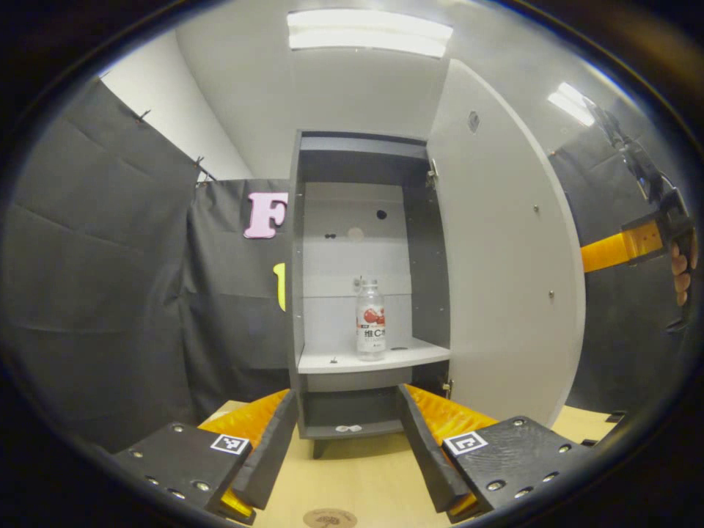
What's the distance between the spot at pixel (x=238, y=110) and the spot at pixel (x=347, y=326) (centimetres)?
Just about 252.3 centimeters.
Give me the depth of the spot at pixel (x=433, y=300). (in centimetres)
It's 59.3 centimeters away.
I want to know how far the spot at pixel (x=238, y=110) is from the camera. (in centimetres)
170.0 centimeters.
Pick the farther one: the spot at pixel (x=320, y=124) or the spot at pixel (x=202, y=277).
I think the spot at pixel (x=320, y=124).
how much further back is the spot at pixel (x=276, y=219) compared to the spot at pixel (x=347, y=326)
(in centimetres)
Just about 54.6 centimeters.
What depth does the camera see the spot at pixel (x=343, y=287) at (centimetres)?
Looks like 73.1 centimeters.
